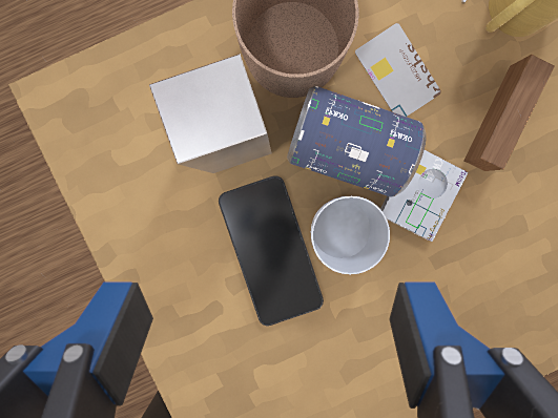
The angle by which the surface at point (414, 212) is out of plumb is 90 degrees.
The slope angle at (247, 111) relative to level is 0 degrees.
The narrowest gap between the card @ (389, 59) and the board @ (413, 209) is 3.0 cm.
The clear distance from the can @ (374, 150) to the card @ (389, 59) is 2.0 cm.
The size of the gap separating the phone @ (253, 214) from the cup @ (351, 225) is 1.0 cm.
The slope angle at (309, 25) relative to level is 0 degrees.
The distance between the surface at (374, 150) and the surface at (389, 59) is 12.9 cm.
